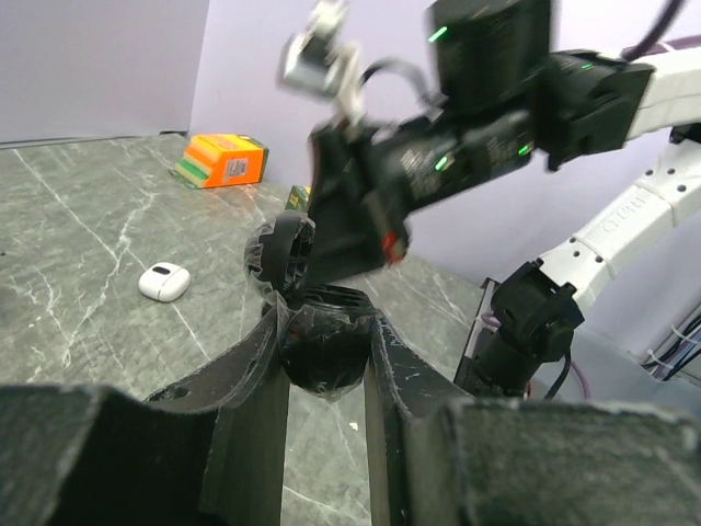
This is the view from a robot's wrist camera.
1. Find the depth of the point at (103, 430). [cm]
3.8 cm
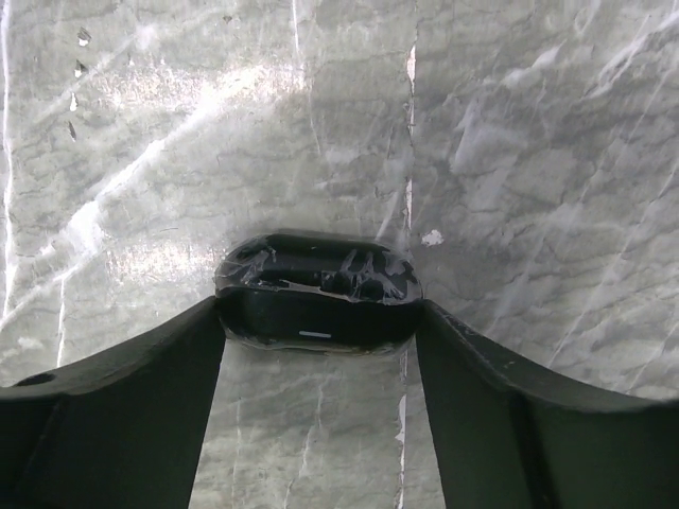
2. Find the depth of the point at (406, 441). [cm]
17.1 cm
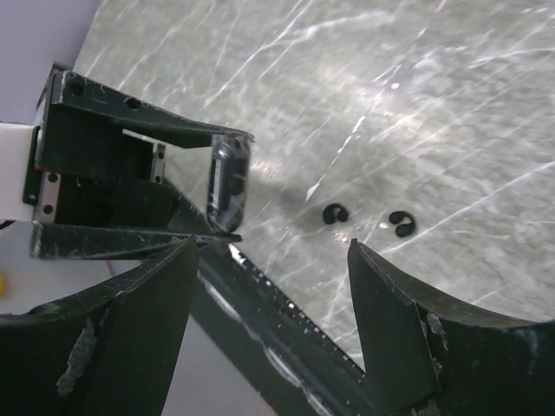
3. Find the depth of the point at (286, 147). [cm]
40.1 cm
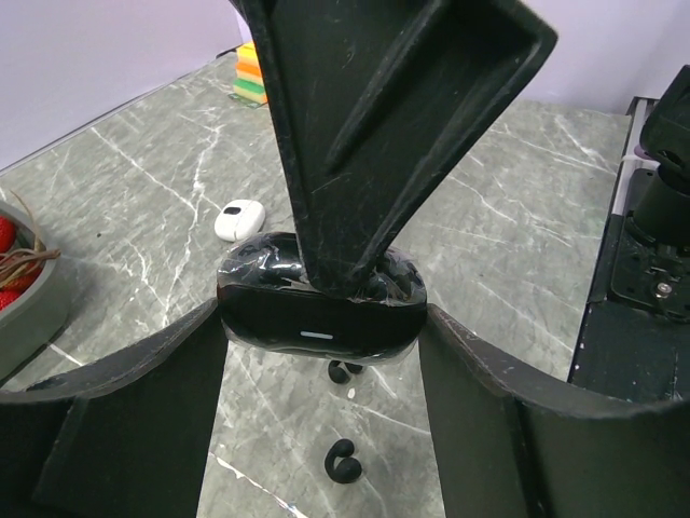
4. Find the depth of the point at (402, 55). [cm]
8.9 cm
